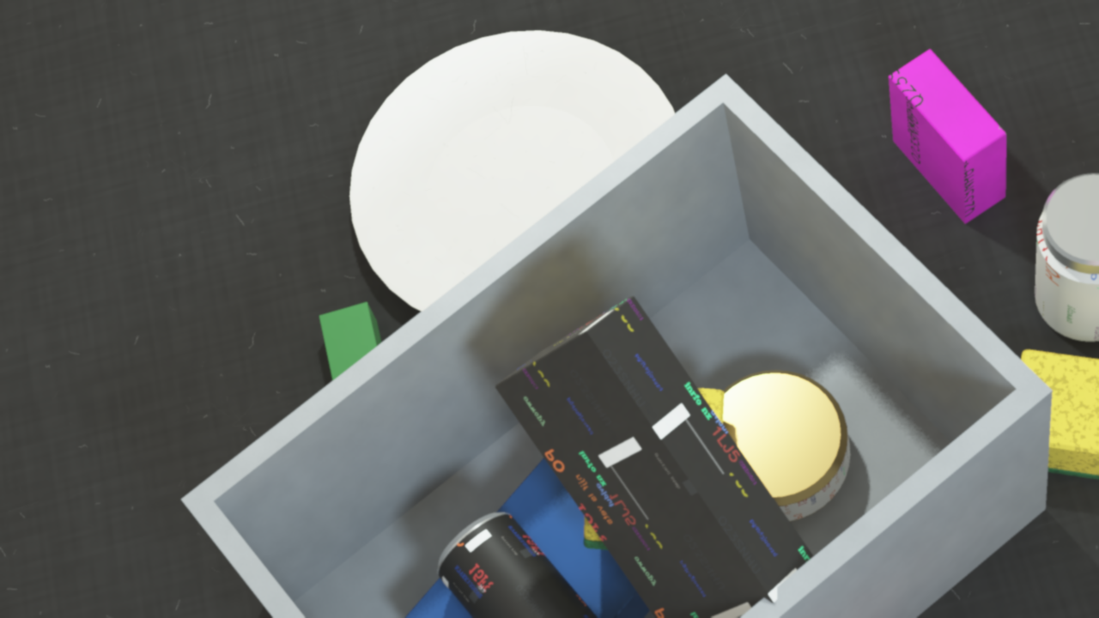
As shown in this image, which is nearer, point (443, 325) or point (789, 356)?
point (443, 325)

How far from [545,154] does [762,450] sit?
26.4 cm

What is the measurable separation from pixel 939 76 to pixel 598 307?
0.800ft

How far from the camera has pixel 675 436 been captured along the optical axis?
1213mm

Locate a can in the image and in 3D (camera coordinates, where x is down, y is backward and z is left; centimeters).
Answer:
[790,438], at (7.4, -139.1, -13.8)

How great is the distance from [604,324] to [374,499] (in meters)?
0.256

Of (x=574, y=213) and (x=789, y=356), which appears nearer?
(x=574, y=213)

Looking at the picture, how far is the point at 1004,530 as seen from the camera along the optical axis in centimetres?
136.3

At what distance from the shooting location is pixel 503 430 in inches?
57.30

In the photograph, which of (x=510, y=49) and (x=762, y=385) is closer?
(x=762, y=385)

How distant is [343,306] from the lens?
1.519 meters

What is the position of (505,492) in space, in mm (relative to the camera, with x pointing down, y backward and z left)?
(109, -1444, 26)

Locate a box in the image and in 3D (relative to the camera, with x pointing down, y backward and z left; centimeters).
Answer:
(654, 469), at (8.1, -122.2, -5.3)

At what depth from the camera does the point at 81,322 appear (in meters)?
1.545

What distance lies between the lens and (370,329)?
4.852 feet

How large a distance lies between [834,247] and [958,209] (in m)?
0.152

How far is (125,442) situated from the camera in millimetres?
1503

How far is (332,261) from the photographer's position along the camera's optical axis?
153.5cm

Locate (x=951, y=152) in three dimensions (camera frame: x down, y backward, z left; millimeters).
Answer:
(-92, -1414, -235)
